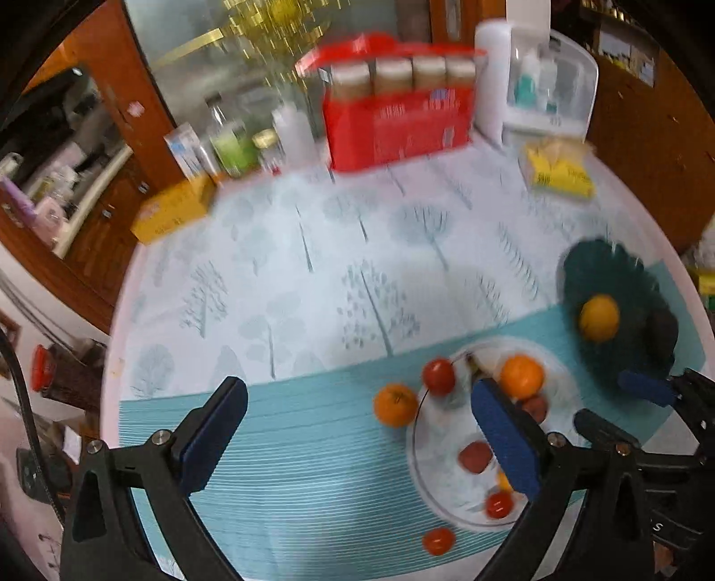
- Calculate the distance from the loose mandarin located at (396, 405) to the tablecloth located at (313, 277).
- It's about 188 millimeters.
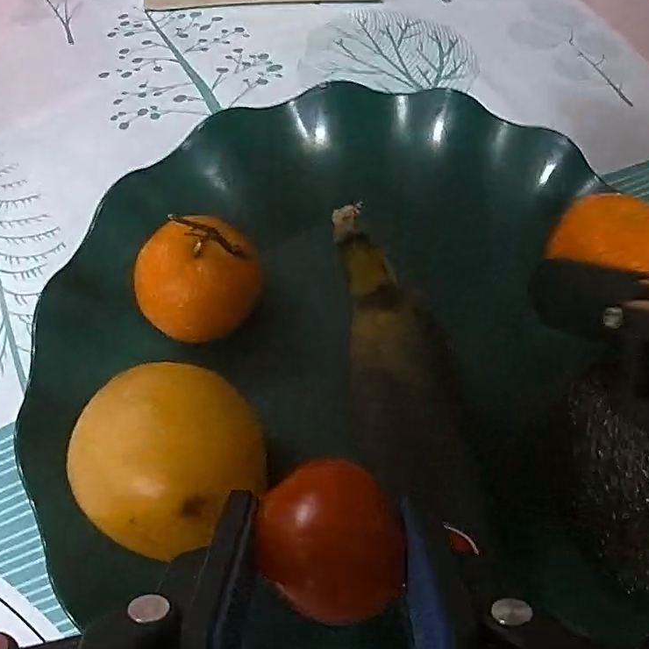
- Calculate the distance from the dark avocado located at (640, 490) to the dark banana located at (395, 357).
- It's about 73 millimeters.
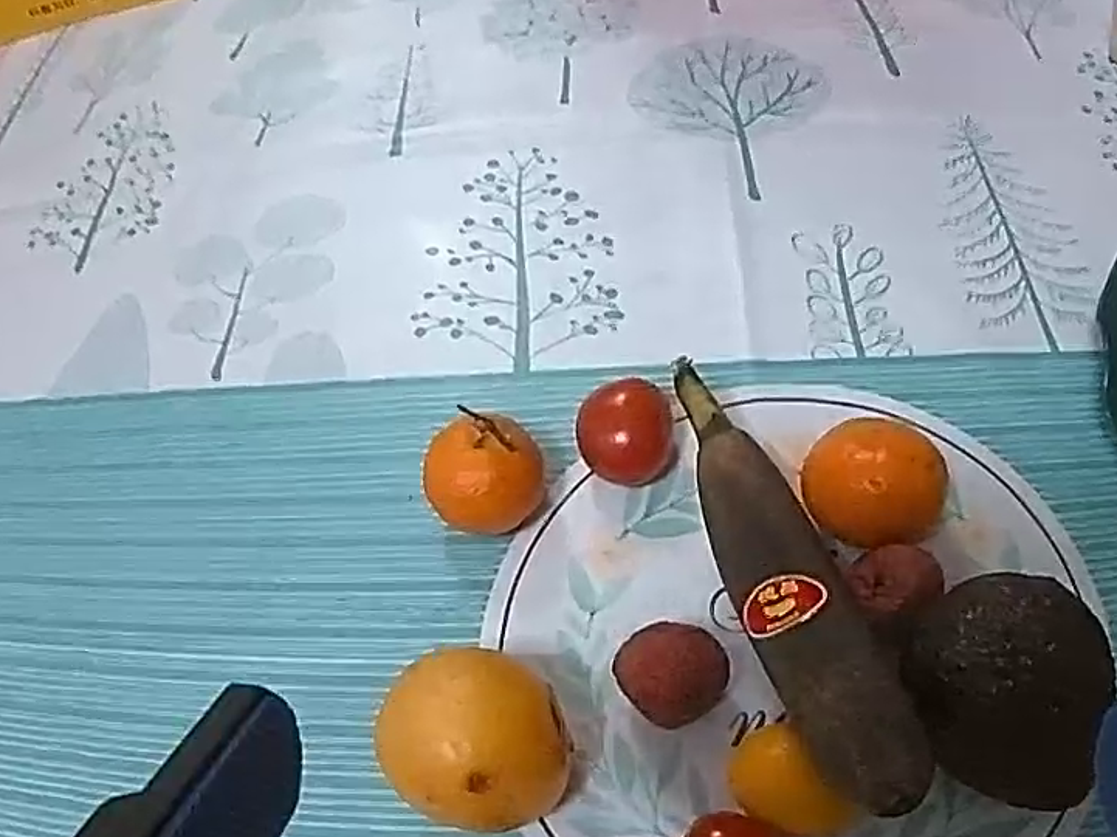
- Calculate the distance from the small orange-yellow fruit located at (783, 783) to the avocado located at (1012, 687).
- It's about 66 millimeters.
